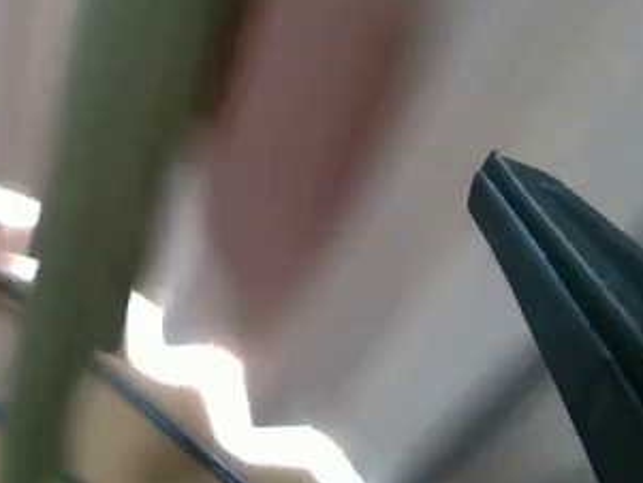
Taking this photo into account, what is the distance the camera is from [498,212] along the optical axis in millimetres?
193

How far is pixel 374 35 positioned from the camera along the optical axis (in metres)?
0.635

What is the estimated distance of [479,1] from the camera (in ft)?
1.926

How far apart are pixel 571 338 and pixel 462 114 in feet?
1.690

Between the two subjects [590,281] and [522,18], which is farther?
[522,18]

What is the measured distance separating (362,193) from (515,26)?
9.01 inches

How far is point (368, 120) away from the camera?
0.693m

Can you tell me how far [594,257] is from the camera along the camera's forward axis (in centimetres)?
16.4

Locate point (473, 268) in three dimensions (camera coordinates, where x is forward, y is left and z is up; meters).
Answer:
(0.733, -0.143, -0.025)

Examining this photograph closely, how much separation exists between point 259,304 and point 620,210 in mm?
448

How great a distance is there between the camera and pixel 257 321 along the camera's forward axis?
3.108 feet

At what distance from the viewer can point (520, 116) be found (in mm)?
629

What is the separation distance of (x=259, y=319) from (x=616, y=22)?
554mm

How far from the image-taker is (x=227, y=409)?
996 millimetres

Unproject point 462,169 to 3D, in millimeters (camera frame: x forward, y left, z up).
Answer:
(683, -125, 67)

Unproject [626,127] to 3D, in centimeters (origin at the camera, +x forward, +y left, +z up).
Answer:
(59.4, -23.1, 9.0)

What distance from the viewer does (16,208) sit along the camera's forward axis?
1070 mm

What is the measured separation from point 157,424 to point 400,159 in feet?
1.674

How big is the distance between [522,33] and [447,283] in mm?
276
